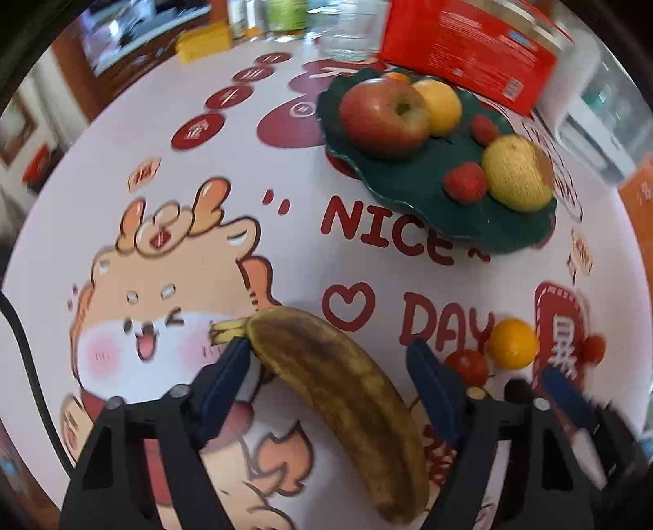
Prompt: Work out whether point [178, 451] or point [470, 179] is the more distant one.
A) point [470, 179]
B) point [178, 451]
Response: A)

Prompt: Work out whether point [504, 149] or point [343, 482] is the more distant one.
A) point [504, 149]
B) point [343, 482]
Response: A)

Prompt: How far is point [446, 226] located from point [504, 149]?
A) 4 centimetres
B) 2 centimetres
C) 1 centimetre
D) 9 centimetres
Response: D)

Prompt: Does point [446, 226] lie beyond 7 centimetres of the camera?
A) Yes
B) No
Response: A)

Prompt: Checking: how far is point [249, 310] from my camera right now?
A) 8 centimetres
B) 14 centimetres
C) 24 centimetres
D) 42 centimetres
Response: B)

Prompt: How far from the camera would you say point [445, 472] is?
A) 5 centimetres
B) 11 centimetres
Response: B)

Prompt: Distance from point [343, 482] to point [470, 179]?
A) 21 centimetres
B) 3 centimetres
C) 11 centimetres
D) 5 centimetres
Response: A)

